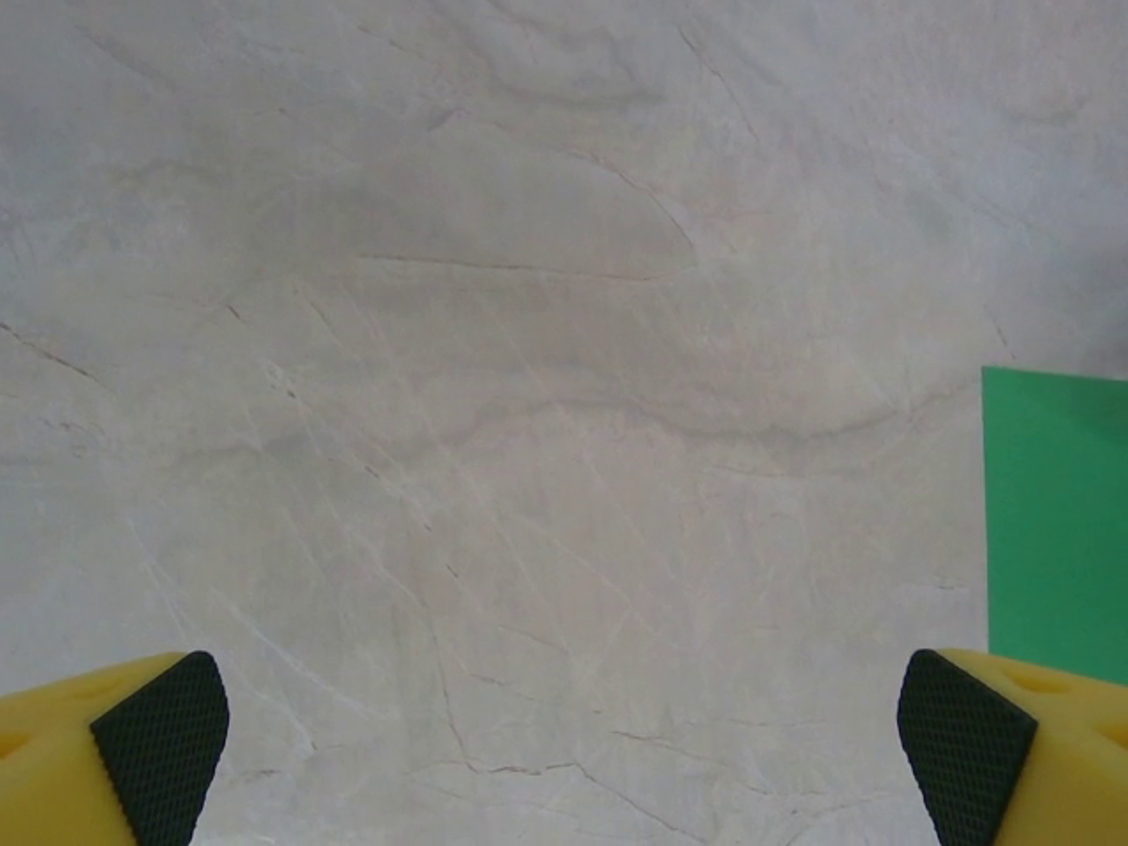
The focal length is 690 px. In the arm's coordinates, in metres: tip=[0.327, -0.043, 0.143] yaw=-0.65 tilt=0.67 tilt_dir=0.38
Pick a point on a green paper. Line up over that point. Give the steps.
Green paper: at (1054, 430)
Spot straight below the gripper: (398, 585)
Error right in the image ~ 0.297 m
Error up in the image ~ 0.056 m
Image right, in the arm's axes = (cos(yaw), sin(yaw)) = (cos(-0.65), sin(-0.65)) = (0.796, -0.605)
Image up, in the arm's axes = (-sin(yaw), cos(yaw)) = (0.605, 0.796)
Move = error right * image right + error up * image up = 0.297 * (0.796, -0.605) + 0.056 * (0.605, 0.796) = (0.270, -0.135) m
Target = tip + move = (0.327, -0.043) + (0.270, -0.135) = (0.597, -0.178) m
Length of the move = sqrt(0.270**2 + (-0.135)**2) = 0.302 m
Already lined up (within 0.02 m)? 0.302 >= 0.02, so no
